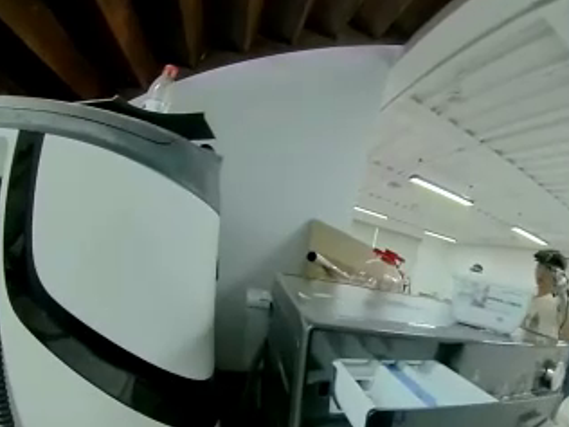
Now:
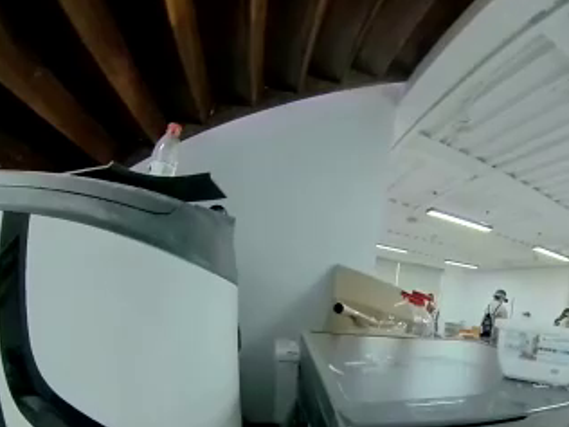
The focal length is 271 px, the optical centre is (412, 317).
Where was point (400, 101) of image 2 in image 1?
[394, 64]
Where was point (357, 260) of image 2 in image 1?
[334, 218]
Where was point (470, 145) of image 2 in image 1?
[460, 116]
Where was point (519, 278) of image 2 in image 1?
[495, 255]
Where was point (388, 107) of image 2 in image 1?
[381, 68]
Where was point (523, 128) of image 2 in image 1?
[514, 107]
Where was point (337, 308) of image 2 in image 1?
[311, 257]
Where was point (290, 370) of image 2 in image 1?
[261, 315]
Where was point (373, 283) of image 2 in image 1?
[348, 240]
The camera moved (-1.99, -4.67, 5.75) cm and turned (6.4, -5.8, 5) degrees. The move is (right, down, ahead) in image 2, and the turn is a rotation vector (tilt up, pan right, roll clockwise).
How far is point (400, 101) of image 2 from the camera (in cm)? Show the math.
In image 1: (394, 64)
Lens distortion: too large to triangulate
Estimated depth ≈ 163.7 cm
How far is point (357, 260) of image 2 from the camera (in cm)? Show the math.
In image 1: (334, 218)
Lens distortion: small
With the camera's turn undone = (334, 218) rotated by (-6.4, 5.8, -5) degrees = (358, 259)
Disparity in x = 358 − 357 = 1 px, too small to triangulate
Estimated depth ≈ 172.6 cm
